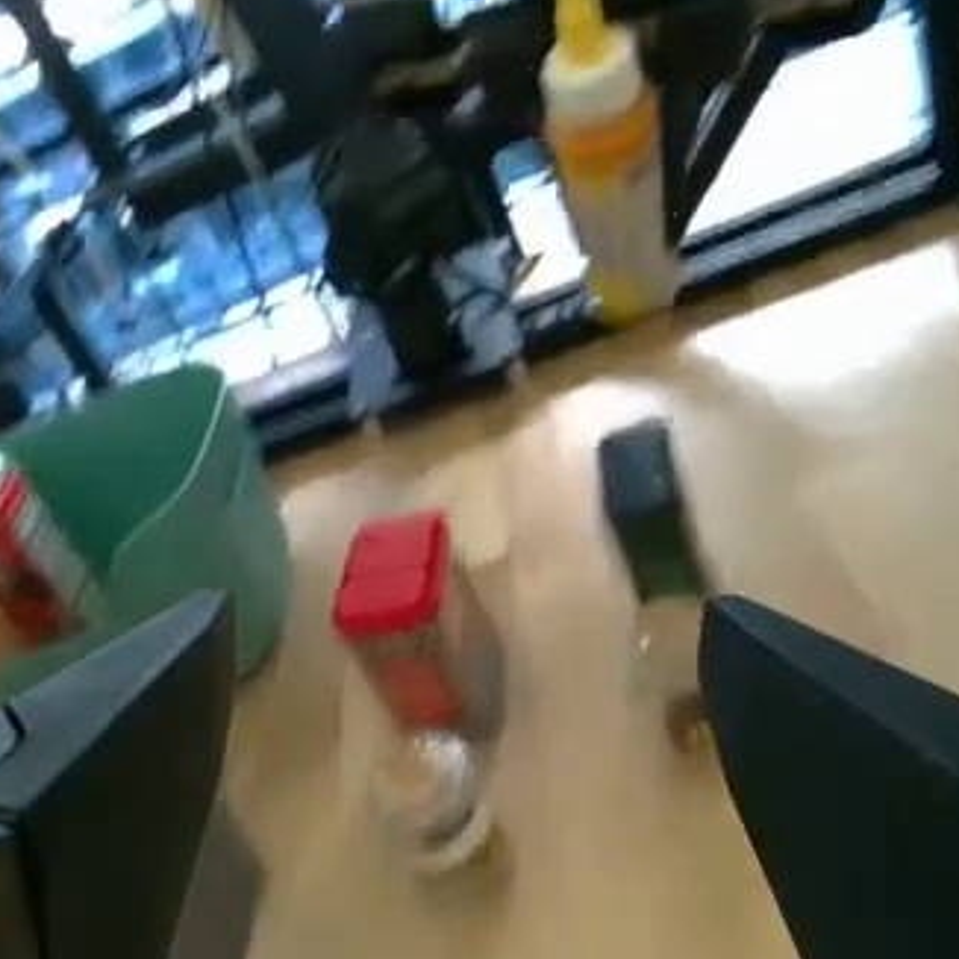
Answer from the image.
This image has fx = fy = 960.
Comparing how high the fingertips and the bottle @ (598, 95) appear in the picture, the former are lower.
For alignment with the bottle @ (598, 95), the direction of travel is right.
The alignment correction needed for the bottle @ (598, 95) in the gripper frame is 5 centimeters right and 6 centimeters up.
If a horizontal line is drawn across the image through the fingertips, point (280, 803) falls below it.
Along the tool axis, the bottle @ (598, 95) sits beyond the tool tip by 20 centimeters.
